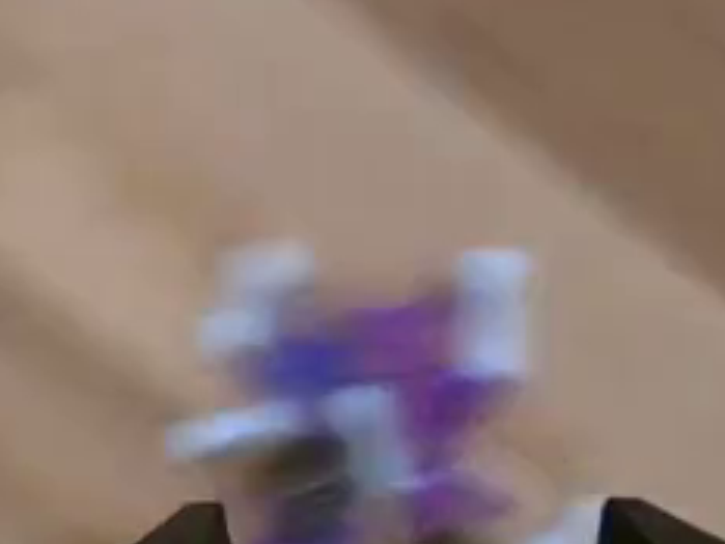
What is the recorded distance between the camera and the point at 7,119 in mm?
188

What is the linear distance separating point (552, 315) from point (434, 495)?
0.046 meters

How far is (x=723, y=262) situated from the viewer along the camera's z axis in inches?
6.51

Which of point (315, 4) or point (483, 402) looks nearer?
point (315, 4)

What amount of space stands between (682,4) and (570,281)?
0.155 feet

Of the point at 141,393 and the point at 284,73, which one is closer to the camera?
the point at 284,73

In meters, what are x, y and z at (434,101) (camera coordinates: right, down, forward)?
(0.011, -0.027, 0.166)

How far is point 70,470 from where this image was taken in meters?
0.227

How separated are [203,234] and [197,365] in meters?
0.030

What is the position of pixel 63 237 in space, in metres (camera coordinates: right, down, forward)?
(-0.058, -0.007, 0.197)

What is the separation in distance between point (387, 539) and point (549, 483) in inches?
1.45

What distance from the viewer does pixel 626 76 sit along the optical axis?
0.156 metres

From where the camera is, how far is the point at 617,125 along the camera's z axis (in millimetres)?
160

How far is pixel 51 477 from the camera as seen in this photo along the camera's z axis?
0.230m

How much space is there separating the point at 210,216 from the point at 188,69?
0.088 feet

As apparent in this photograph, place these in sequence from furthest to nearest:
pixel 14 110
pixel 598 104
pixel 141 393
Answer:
pixel 141 393 > pixel 14 110 > pixel 598 104

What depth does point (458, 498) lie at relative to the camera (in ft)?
0.650

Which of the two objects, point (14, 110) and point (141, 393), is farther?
point (141, 393)

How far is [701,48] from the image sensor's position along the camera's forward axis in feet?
0.498

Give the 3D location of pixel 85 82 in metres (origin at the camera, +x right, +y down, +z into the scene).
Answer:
(-0.049, -0.033, 0.180)

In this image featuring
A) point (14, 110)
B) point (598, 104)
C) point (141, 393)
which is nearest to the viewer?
point (598, 104)

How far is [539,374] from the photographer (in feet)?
0.601

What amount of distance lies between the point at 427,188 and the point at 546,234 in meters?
0.021
